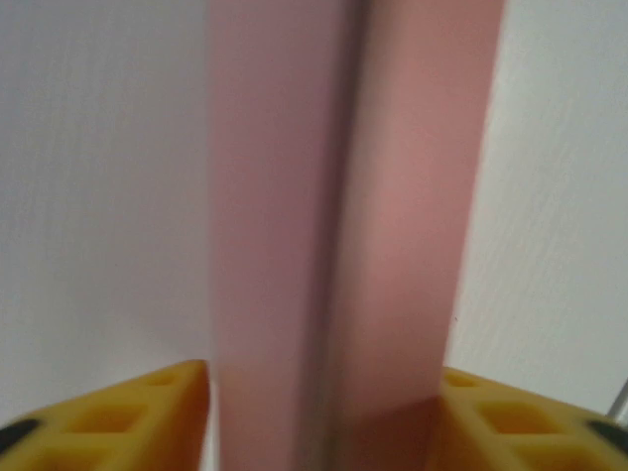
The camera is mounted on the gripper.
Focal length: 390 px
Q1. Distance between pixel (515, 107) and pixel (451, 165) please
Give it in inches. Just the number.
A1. 5.1

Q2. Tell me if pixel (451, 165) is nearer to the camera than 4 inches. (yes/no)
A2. yes

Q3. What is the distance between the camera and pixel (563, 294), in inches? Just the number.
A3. 7.7

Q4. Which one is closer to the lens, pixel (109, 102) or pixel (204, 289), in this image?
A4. pixel (109, 102)

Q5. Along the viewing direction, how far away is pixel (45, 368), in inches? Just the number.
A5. 6.1

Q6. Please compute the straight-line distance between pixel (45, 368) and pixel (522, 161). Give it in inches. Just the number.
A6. 8.7

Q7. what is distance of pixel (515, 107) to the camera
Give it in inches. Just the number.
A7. 6.5

